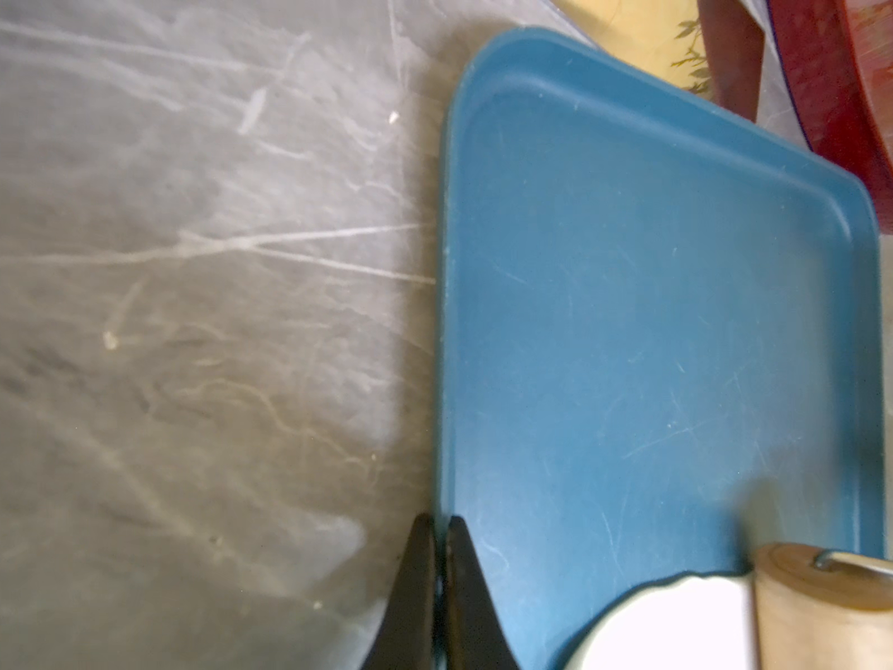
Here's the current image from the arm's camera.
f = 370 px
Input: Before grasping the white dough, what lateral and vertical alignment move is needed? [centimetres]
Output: Just 8.8 centimetres to the right and 5.8 centimetres down.
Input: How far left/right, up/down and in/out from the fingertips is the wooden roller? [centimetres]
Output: Head 13.6 centimetres to the right, 5.2 centimetres down and 0.9 centimetres forward.
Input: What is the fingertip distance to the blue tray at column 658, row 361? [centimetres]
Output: About 9.7 centimetres.
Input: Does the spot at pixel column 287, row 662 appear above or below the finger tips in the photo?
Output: In the photo, the spot at pixel column 287, row 662 is below the finger tips.
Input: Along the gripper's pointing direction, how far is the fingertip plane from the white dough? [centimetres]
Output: 1.0 centimetres in the pointing direction.
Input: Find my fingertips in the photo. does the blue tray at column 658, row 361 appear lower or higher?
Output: The blue tray at column 658, row 361 is higher in the photo.
